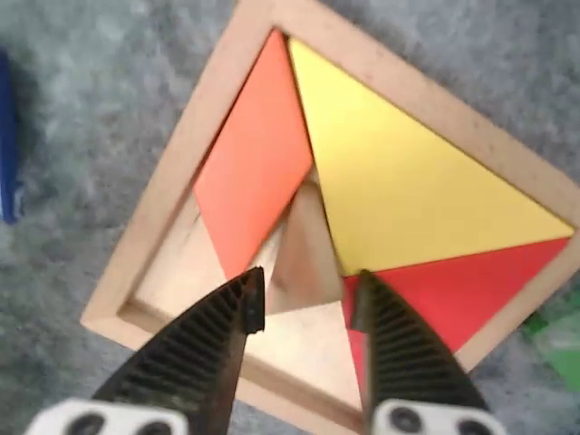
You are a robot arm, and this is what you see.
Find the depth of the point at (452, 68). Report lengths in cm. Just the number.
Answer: 11.1
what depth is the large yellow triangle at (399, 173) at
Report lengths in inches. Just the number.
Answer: 4.5
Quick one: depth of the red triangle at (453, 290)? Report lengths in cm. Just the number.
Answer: 12.7
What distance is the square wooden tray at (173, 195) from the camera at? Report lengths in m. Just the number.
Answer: 0.123
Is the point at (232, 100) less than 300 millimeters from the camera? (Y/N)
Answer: Y
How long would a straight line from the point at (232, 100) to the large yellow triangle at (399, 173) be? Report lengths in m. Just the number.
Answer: 0.050
